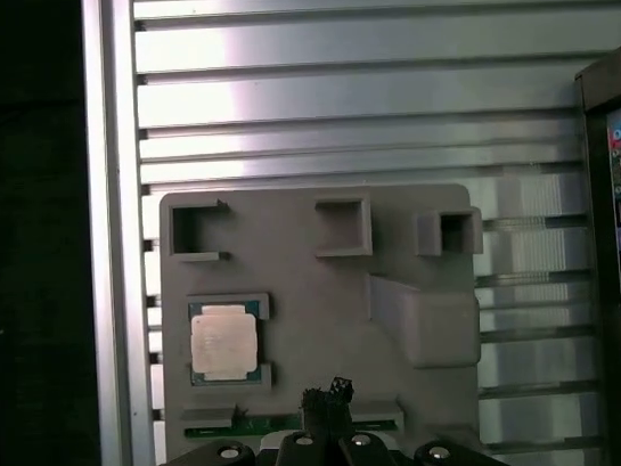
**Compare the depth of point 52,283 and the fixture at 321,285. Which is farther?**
point 52,283

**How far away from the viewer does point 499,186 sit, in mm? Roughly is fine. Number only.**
330

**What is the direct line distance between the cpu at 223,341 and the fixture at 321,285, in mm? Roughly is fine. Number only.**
76

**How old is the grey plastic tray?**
The photo can't tell how old the tray is.

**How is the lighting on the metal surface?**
Uneven, with bright glare at the upper left.

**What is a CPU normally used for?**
It carries out a computer's instructions and calculations.

